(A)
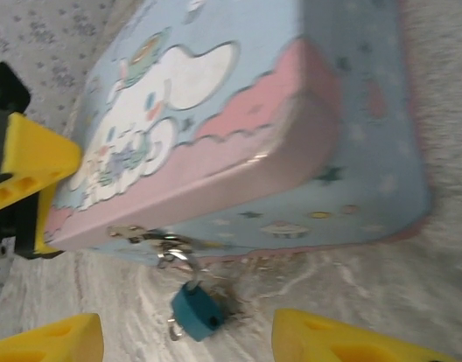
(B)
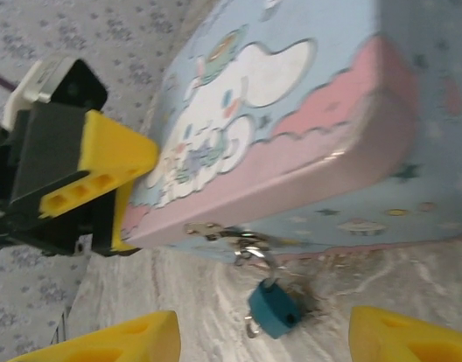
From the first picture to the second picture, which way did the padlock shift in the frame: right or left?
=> Right
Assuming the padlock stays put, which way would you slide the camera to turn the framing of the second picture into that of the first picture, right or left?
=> Right
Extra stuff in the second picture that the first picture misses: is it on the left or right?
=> Left
